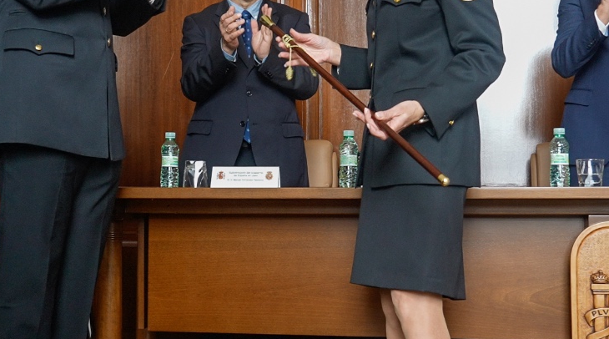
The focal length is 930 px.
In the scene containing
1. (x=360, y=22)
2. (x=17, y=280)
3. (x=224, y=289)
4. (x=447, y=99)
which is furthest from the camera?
(x=360, y=22)

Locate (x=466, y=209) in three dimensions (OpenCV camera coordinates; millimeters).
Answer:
(446, 108, 2564)

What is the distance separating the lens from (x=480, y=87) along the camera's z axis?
1.89 m

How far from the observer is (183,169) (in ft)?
11.1

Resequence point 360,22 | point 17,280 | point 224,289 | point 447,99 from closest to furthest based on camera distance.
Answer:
point 447,99 → point 17,280 → point 224,289 → point 360,22

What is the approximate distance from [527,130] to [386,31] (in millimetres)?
2335

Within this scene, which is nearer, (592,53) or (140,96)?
(592,53)

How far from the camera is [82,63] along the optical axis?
7.38ft

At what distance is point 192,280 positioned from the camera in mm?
2779

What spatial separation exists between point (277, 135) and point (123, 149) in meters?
1.03

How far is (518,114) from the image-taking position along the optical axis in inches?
167

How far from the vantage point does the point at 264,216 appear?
2.74 metres

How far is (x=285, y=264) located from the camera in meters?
2.71

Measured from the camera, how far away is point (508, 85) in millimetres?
4249

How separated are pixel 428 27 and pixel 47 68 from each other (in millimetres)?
897

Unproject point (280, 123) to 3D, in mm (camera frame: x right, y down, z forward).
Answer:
(-86, -168, 3367)

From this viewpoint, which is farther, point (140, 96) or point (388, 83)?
point (140, 96)

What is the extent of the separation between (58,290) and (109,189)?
11.1 inches

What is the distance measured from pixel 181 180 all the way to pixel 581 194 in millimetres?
1532

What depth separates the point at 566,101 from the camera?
3.02m

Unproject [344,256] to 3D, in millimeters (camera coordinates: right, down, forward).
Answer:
(116, 249, 2673)

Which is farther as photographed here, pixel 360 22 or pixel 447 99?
pixel 360 22

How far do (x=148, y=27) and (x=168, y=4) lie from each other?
0.54 ft
